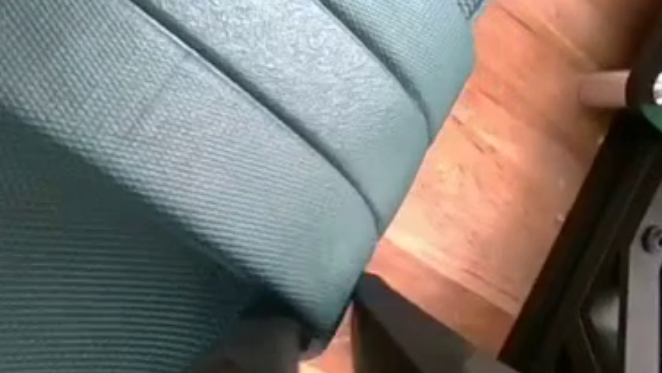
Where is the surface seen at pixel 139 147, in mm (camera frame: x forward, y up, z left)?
(89, 6, 30)

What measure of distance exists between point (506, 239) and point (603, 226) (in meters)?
0.031

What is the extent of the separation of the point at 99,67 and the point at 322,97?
38mm

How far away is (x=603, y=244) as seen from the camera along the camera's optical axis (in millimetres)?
200

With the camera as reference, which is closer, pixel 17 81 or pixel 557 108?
pixel 17 81

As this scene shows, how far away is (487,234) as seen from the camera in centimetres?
20.1

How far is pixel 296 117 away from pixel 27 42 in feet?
0.146

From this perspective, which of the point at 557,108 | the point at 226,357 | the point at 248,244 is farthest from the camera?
the point at 557,108

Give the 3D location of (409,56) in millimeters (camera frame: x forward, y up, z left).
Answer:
(115, 25, -15)

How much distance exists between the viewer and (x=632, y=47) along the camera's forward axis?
0.221 m

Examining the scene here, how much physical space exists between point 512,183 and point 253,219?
0.129 meters

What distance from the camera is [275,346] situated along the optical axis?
7.4 cm

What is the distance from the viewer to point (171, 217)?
0.300ft

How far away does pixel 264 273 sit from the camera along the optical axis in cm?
9.9

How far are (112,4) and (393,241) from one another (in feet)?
0.397

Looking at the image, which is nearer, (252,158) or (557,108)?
(252,158)

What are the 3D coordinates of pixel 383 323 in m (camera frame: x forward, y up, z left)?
(0.083, -0.019, -0.007)

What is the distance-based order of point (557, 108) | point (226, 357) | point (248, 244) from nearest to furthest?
point (226, 357), point (248, 244), point (557, 108)

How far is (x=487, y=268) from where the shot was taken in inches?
8.00

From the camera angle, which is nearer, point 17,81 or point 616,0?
point 17,81

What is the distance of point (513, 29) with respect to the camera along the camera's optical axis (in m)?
0.196

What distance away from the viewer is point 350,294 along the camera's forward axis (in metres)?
0.110

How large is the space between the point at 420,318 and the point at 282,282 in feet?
0.085
